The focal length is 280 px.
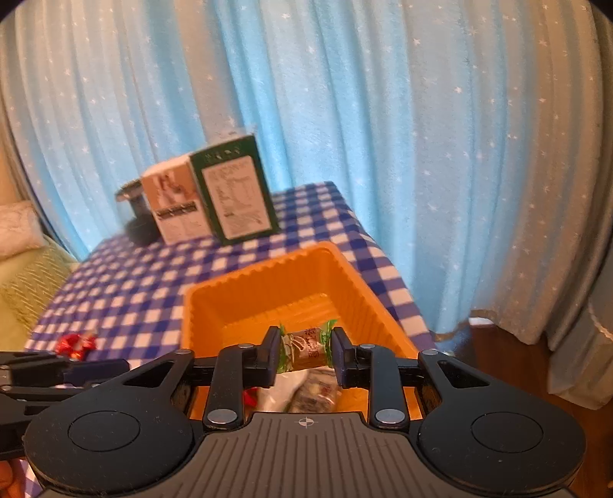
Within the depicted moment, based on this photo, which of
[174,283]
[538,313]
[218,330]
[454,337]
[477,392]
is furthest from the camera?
[454,337]

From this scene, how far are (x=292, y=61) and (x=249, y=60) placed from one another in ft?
0.515

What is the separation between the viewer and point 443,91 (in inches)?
22.61

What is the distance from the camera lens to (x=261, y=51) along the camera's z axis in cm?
63.4

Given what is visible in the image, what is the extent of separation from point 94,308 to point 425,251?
94.3cm

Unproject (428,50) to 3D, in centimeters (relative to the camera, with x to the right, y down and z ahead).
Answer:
(31.1, -53.9, 52.0)

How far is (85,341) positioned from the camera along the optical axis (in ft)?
1.282

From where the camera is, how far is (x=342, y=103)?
700mm

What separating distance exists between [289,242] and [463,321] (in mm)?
940

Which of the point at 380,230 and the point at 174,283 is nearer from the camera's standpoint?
the point at 174,283

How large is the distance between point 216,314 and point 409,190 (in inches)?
26.02

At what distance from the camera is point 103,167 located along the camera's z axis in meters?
0.908

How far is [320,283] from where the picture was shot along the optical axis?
0.402m

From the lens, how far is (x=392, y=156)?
73.6cm

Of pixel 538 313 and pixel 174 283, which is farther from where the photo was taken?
pixel 538 313

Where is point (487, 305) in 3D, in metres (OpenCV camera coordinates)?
(0.792, 0.176, 1.056)

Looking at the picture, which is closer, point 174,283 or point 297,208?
point 174,283

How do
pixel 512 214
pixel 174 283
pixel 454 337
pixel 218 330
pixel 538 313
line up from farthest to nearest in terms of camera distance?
pixel 454 337
pixel 538 313
pixel 512 214
pixel 174 283
pixel 218 330

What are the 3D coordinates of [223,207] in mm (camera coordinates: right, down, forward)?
(-155, -110, 530)

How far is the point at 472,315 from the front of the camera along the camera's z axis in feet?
3.638

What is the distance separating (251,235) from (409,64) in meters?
0.585

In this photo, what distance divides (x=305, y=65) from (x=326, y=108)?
13.1 centimetres

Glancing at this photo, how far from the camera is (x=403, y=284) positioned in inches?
15.27
